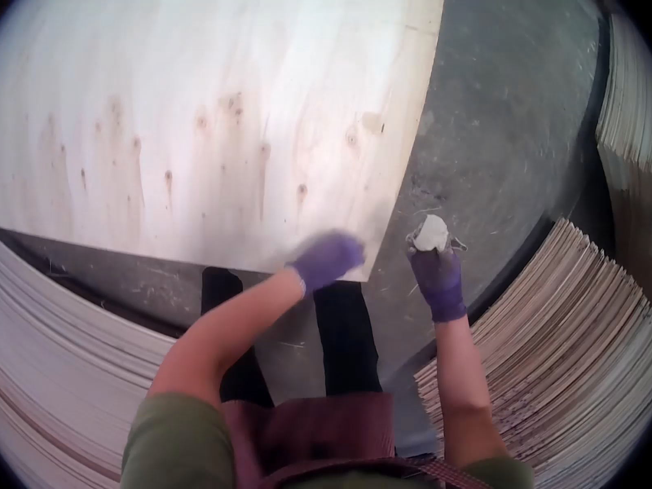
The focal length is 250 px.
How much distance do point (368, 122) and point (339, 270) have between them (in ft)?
0.87

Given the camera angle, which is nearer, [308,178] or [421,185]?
[308,178]

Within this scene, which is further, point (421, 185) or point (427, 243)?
point (421, 185)

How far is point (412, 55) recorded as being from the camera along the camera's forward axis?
1.025 feet

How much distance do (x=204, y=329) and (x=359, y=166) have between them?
348 millimetres

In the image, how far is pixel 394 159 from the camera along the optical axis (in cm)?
41.7

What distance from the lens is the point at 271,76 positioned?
1.039ft

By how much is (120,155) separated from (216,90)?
0.23 meters

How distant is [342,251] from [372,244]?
96 millimetres

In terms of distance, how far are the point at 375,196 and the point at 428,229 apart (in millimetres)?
153

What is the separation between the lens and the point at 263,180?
408mm

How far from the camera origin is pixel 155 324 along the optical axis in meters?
1.00

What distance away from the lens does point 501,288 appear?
1.18 metres

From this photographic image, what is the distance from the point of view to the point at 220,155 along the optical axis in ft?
1.23

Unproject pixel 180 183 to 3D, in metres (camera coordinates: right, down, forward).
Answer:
(-0.261, -0.108, 0.387)

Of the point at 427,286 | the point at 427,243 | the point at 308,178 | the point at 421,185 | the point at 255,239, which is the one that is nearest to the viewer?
the point at 427,243

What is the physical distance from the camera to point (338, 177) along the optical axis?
1.397 feet

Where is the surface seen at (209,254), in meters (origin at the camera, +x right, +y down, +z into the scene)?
(-0.240, 0.023, 0.478)

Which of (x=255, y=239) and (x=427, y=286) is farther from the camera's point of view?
(x=255, y=239)

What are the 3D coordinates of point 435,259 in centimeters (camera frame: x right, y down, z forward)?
(16.7, 2.3, 35.7)

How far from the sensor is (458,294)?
0.35m

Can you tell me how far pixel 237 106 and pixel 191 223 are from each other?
235 mm

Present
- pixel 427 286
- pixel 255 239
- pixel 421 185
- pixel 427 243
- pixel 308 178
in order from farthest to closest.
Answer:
pixel 421 185, pixel 255 239, pixel 308 178, pixel 427 286, pixel 427 243
